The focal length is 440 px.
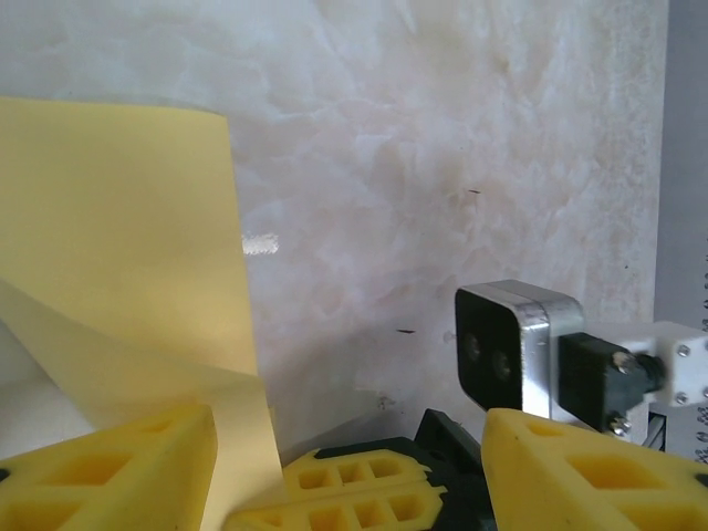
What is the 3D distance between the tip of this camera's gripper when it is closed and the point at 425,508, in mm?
45

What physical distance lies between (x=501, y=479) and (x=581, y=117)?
1.057 feet

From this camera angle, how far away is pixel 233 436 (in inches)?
4.52

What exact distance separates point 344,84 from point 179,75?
0.209 ft

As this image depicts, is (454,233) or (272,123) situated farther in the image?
(454,233)

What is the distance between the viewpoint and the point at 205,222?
12.8 cm

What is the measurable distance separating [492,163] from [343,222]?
0.385ft

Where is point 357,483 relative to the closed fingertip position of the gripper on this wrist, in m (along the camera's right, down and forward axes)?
(0.003, 0.031, 0.037)

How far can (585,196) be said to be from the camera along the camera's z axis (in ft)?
1.119

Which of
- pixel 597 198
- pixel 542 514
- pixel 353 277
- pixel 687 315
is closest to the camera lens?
pixel 542 514

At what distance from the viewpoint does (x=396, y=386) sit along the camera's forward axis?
194 millimetres

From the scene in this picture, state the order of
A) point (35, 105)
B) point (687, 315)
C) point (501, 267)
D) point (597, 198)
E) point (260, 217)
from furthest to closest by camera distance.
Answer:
point (687, 315) > point (597, 198) > point (501, 267) > point (260, 217) > point (35, 105)

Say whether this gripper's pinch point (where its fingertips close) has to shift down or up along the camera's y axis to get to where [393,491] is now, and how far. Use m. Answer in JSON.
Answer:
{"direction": "down", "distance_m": 0.030}

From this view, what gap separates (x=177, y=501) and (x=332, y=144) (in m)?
0.123

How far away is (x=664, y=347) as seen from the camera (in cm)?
11.5

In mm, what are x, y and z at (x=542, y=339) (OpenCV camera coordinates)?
(53, 19, 117)

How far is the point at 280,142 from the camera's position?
0.144m

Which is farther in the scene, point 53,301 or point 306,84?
point 306,84

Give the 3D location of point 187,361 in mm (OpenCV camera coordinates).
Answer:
(-46, 26, 125)

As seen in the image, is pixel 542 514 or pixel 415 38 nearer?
pixel 542 514

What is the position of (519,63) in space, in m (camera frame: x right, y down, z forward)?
(0.101, -0.121, 0.254)

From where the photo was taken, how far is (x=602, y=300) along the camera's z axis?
1.265 feet

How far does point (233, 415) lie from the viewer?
11.4cm

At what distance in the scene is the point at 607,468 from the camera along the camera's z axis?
0.071 meters

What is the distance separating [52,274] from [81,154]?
0.098ft

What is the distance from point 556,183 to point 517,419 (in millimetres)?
263

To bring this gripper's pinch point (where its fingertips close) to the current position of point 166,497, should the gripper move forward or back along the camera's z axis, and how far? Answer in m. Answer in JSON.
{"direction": "back", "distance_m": 0.023}
